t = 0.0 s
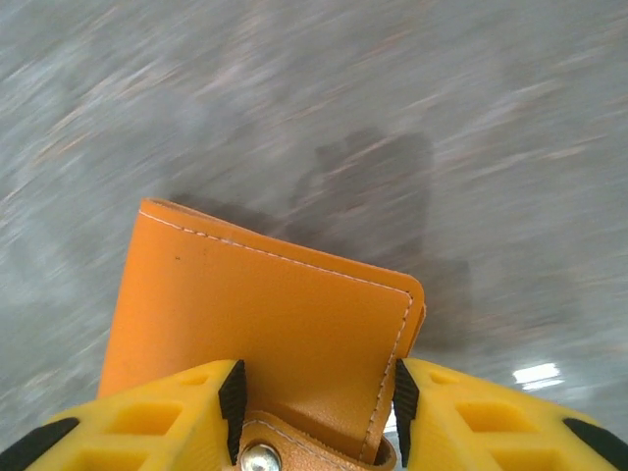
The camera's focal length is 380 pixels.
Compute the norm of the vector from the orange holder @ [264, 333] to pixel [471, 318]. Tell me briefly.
Roughly 0.054 m in a straight line.
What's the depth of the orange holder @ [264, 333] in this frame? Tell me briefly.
0.087 m or so.
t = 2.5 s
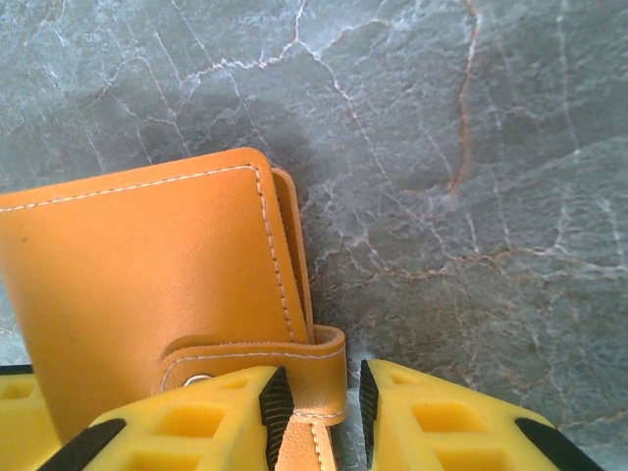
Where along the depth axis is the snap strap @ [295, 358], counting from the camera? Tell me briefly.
0.085 m.
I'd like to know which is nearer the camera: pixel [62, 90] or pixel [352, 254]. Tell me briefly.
The closer one is pixel [352, 254].
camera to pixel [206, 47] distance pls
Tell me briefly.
0.087 m from the camera.
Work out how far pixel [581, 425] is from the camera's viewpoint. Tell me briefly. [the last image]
I'd estimate 0.077 m.
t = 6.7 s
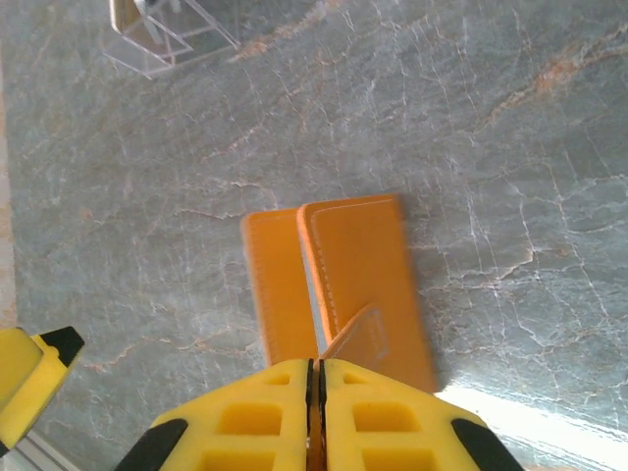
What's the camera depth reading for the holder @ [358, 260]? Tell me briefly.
0.154 m from the camera.
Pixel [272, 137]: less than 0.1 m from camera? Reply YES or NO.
NO.
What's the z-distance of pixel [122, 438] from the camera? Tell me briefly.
Around 0.358 m.
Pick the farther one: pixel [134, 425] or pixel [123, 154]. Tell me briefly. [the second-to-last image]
Looks like pixel [123, 154].
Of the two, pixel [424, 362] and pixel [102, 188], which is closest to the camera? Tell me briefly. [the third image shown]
Pixel [424, 362], it seems.
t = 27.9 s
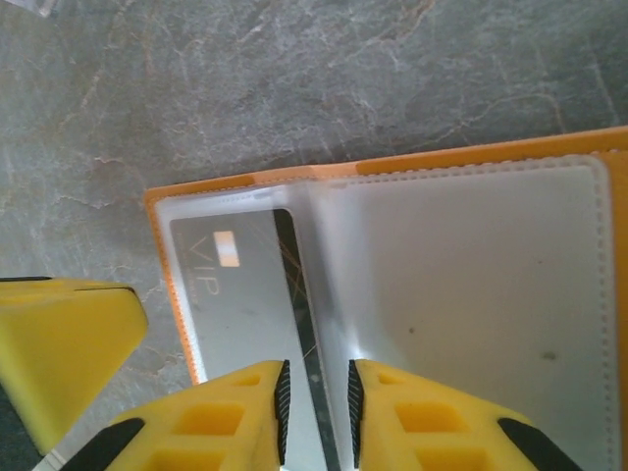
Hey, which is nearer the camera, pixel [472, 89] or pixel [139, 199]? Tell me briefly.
Pixel [472, 89] is closest.
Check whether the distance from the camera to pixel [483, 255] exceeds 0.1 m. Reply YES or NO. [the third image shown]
YES.
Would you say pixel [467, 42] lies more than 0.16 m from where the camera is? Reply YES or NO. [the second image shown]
NO.
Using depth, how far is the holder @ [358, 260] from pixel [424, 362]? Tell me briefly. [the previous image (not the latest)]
Straight line: 0.070 m.
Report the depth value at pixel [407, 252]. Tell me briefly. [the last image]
Somewhere near 0.085 m.
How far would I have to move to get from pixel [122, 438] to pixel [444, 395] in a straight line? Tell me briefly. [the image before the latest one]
Approximately 0.320 m.
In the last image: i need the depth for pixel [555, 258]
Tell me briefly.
Depth: 0.071 m.
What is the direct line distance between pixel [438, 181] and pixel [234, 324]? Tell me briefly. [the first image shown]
Around 0.060 m.
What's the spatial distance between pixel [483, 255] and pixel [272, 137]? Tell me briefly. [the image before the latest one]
0.137 m
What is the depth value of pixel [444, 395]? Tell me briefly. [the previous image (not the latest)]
Looks like 0.190 m.
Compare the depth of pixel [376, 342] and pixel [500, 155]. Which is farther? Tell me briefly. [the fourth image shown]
My answer is pixel [376, 342].
